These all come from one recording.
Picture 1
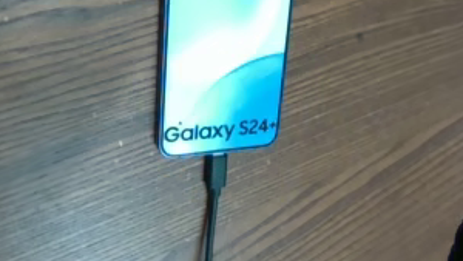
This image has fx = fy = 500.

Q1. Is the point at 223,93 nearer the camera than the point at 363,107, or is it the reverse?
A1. The point at 223,93

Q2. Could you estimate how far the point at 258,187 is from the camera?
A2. 324 mm

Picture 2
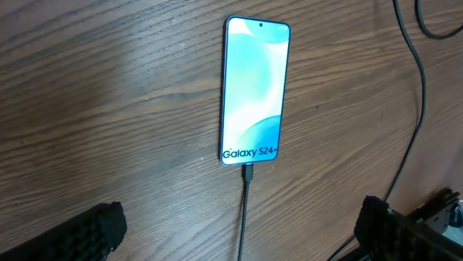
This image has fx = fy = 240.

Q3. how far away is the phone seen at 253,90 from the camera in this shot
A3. 264 mm

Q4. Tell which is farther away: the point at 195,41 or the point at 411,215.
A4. The point at 411,215

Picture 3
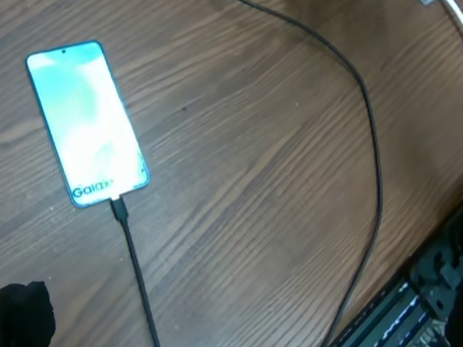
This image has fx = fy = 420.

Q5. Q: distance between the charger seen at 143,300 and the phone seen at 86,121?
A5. 180 mm

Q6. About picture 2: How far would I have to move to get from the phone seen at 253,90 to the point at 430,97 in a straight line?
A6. 347 mm

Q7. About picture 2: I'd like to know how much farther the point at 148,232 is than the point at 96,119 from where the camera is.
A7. 50 mm

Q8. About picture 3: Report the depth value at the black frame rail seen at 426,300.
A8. 460 mm

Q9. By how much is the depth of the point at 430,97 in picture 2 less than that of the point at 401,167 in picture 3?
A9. 107 mm

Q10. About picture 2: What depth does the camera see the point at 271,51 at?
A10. 260 mm

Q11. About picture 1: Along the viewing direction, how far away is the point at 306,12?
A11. 296 mm

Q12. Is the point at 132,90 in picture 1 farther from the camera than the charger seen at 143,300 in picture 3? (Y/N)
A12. N

